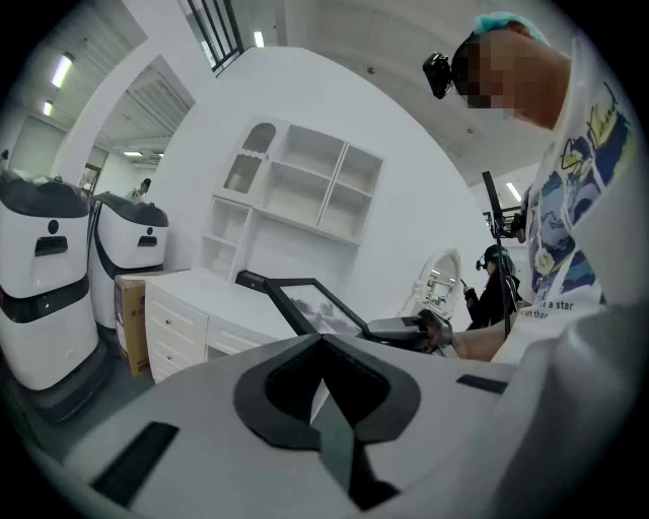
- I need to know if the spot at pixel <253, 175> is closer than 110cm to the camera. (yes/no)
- yes
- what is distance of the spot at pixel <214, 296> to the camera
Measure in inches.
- about 25.7in
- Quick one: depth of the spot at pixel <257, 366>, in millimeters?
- about 62mm
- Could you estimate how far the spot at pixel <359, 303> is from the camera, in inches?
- about 48.1in
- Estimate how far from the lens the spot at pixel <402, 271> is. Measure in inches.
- about 49.3in
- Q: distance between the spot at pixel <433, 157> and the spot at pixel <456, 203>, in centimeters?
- about 55.3cm
